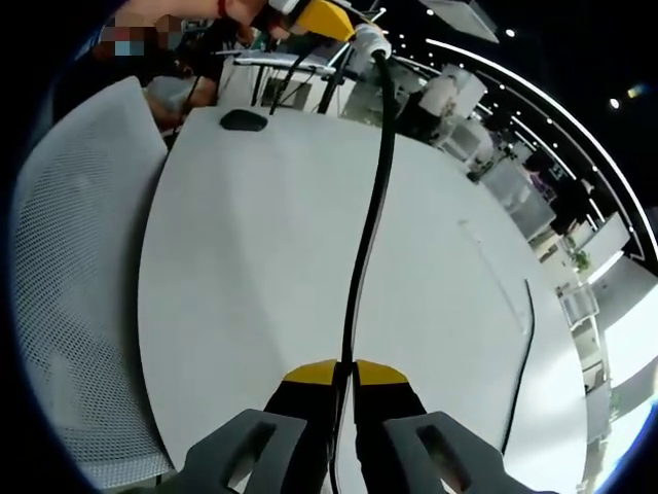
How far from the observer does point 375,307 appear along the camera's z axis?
9.11 inches

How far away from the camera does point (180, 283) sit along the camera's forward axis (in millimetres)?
164

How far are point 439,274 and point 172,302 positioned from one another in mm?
342

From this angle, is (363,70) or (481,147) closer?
(481,147)

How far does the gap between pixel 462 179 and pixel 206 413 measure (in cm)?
93.8

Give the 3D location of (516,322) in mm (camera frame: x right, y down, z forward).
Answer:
(373, 139, 328)

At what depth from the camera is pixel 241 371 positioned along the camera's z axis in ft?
0.48

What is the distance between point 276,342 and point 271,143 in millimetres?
346

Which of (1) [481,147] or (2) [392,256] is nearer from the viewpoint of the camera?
(2) [392,256]

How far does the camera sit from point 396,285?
261 mm

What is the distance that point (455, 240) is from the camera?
392 millimetres

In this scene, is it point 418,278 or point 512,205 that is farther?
point 512,205

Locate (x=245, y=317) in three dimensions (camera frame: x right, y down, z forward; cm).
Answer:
(-8.2, 5.4, 17.4)

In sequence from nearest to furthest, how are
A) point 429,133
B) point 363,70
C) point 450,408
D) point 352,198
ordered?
point 450,408 → point 352,198 → point 429,133 → point 363,70

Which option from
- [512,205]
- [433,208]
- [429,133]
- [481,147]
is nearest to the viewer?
[433,208]

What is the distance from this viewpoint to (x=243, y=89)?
3.819 feet

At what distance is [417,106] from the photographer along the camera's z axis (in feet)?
8.98

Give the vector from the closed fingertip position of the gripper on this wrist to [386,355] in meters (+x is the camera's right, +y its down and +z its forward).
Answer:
(0.044, 0.038, 0.075)

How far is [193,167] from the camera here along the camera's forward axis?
0.25 m

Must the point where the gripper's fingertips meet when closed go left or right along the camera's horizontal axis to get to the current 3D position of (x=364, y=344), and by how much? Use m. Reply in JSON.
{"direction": "right", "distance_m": 0.021}

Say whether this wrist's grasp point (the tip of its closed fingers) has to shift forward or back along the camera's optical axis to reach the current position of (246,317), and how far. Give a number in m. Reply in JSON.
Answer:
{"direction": "forward", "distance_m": 0.049}

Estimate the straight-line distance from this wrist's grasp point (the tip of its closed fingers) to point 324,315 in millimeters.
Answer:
81

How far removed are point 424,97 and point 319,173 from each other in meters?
3.50

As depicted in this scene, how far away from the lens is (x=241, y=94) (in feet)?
3.92

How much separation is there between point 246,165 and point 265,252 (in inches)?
6.63

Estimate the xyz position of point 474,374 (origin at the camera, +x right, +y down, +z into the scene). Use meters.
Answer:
(0.183, 0.159, 0.221)

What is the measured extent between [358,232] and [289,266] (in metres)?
0.11
